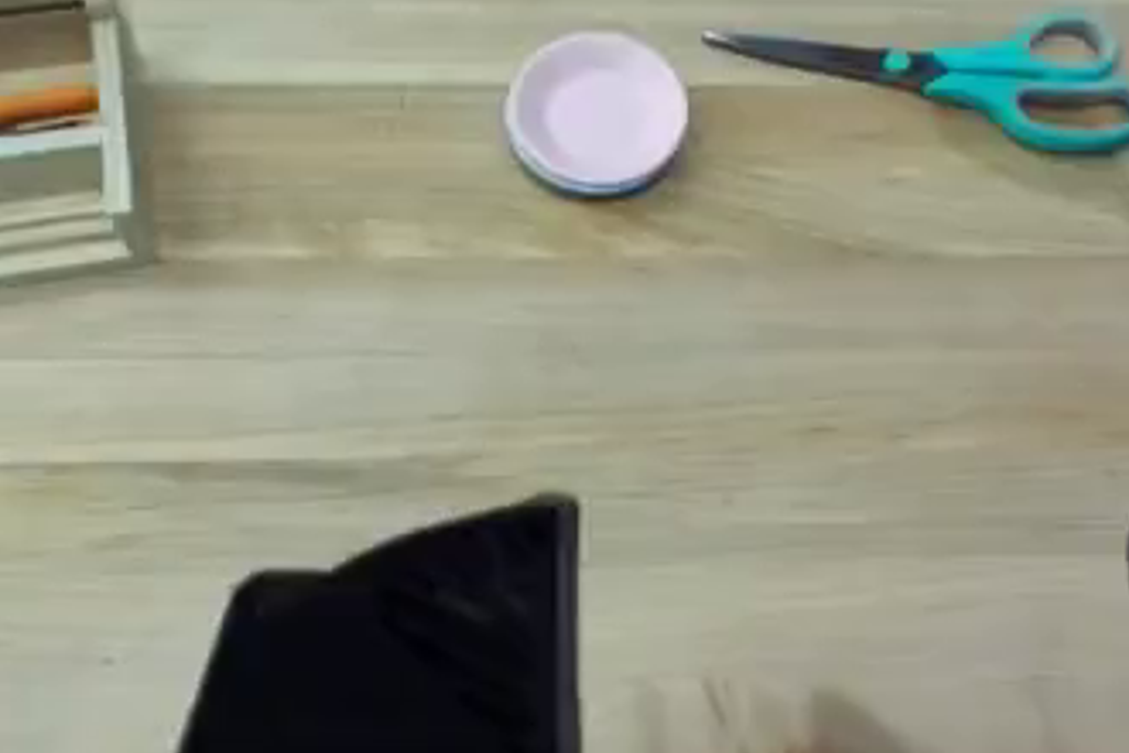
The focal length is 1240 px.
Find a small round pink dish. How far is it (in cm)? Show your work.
Location: (597, 114)
Opposite edges: (504, 112), (685, 112)
Apparent span = 685 - 504 = 181 px
Actual span ~ 8.1 cm
Depth = focal length * actual span / apparent span = 1240 * 8.1 / 181 = 55.5 cm
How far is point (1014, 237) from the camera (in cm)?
56.0
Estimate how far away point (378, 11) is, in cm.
59.1
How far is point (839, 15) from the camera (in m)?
0.603
